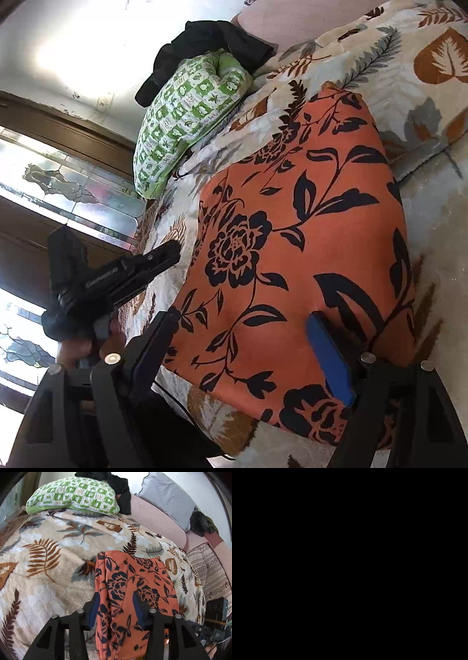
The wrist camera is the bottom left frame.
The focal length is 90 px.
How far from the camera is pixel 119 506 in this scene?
438 millimetres

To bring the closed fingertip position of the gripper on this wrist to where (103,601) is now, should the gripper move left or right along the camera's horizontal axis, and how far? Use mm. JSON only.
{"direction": "left", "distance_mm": 23}

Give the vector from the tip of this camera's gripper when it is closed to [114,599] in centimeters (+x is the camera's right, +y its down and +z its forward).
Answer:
(-0.2, 1.6, 2.8)

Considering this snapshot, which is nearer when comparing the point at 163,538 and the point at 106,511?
the point at 106,511

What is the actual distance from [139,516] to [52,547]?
21.07 inches

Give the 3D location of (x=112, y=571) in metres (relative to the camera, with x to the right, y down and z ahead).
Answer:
(-0.006, -0.001, 0.186)

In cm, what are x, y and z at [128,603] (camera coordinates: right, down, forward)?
(2.5, 6.0, 16.2)

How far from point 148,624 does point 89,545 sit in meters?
0.267

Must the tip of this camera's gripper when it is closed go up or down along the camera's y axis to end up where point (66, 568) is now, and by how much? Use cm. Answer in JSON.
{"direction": "up", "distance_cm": 4.2}

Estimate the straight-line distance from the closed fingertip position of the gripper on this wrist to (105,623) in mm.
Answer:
59

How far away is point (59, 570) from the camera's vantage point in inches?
7.14

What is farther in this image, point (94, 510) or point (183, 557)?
point (183, 557)

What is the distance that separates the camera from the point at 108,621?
13.9 cm

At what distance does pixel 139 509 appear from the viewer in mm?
468

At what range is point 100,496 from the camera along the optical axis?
29.6 centimetres

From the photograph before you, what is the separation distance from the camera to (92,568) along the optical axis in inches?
8.78

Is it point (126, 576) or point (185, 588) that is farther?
point (185, 588)

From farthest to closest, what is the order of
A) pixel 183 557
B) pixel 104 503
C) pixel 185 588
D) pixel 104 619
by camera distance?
pixel 183 557
pixel 185 588
pixel 104 503
pixel 104 619

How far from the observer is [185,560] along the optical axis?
24.55 inches

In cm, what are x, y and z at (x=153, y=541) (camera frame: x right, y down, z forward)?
(22.9, -18.5, 48.6)

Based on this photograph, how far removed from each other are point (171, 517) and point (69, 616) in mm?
893

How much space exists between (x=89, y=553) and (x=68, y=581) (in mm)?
109

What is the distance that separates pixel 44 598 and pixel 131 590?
18.3cm

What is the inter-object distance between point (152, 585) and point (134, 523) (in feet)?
1.510

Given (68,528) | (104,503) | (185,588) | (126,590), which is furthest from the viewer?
(185,588)

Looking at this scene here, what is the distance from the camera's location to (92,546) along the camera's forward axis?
273 mm

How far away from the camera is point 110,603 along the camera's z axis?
15.6cm
